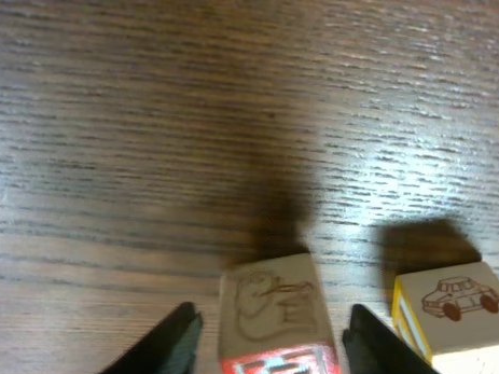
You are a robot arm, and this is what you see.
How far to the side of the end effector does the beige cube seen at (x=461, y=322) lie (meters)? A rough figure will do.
0.06 m right.
